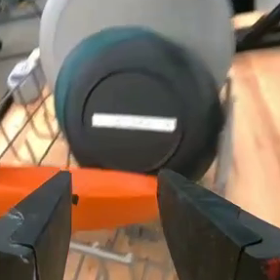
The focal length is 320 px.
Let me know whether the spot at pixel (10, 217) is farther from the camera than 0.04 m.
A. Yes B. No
A. Yes
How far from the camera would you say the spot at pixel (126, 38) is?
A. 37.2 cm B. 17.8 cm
A. 37.2 cm
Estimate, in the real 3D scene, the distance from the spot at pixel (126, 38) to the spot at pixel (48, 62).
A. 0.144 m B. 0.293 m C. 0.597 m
A. 0.144 m
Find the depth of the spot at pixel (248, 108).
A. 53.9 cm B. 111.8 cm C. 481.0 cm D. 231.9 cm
A. 53.9 cm
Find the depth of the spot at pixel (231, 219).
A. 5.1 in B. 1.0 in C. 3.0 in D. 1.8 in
C. 3.0 in
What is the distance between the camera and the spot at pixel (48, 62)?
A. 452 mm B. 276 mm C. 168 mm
A. 452 mm
